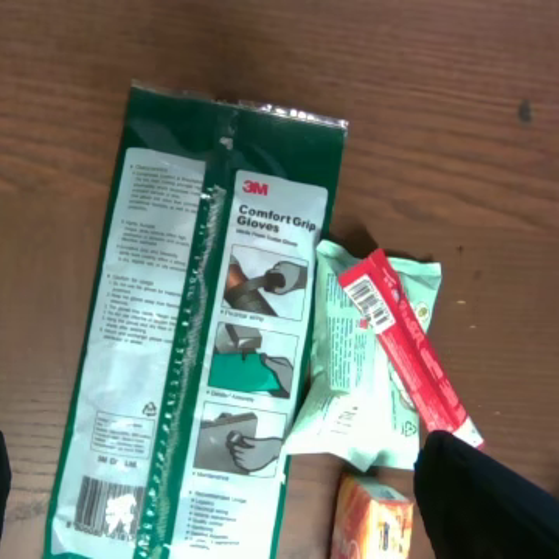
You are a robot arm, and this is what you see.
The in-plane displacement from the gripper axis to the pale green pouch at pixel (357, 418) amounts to 8.5 cm to the right and 12.3 cm down.
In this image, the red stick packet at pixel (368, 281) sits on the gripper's right.
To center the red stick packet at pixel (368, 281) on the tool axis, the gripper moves 9.0 cm to the right and 5.4 cm down.
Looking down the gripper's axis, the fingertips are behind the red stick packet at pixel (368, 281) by 18.5 cm.
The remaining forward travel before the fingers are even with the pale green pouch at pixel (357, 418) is 15.2 cm.
